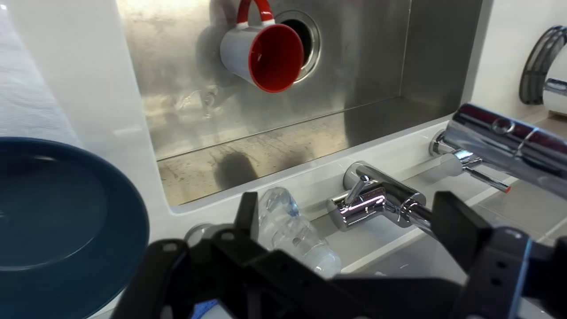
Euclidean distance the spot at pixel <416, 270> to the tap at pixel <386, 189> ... 4 in
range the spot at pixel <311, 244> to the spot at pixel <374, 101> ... 17 in
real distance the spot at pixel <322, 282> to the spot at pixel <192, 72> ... 18 in
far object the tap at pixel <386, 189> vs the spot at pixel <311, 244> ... the tap at pixel <386, 189>
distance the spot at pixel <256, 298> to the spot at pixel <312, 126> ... 21 in
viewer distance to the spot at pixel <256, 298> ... 4 in
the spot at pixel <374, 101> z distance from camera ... 28 in
